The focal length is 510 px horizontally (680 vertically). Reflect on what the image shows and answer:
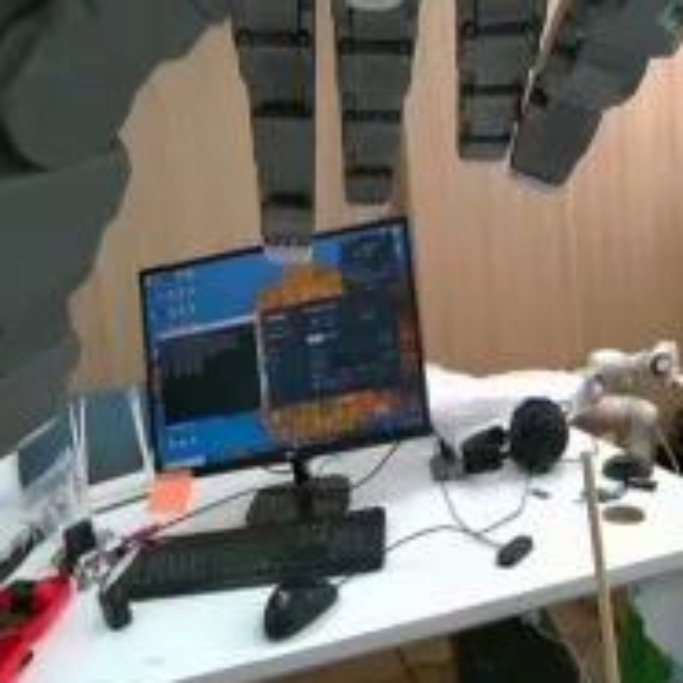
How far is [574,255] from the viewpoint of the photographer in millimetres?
2610

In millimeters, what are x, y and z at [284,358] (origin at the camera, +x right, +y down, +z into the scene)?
(-111, 24, 985)

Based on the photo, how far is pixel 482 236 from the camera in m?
2.54

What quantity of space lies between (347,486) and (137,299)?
187.8 cm

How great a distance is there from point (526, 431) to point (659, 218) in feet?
7.50

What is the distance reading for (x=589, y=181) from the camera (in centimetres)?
260.2

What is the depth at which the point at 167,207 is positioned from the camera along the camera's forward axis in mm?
2527

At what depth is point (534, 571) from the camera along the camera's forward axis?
66.7 centimetres

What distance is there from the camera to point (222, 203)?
2.55 m

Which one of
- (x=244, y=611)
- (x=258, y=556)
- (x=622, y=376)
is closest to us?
(x=244, y=611)

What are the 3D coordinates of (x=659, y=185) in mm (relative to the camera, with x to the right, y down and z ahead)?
(1697, -629, 2653)

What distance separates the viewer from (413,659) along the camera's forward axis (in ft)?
5.93

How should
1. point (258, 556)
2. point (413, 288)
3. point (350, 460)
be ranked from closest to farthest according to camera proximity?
point (258, 556), point (413, 288), point (350, 460)

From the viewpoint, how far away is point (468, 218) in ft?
8.30

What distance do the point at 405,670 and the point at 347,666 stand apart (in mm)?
229

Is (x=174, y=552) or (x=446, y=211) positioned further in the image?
(x=446, y=211)

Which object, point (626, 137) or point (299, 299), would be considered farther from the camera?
point (626, 137)

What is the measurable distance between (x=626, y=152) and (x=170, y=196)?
236.3 cm

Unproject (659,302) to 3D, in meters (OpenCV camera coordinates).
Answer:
(1.725, -0.158, 2.695)

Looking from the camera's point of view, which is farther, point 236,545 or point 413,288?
point 413,288

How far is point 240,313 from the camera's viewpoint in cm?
99.8

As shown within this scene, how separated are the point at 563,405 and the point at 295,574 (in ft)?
2.08

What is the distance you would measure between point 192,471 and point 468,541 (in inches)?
20.99
